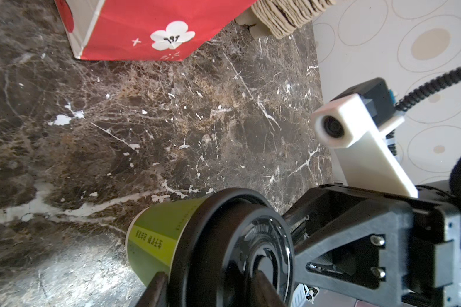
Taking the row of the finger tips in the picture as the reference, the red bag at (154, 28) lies above it.
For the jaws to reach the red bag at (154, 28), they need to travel 3.7 centimeters to the left, 11.0 centimeters up and 10.3 centimeters forward.
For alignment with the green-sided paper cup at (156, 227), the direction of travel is left.
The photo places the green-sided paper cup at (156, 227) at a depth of 13.0 centimeters.
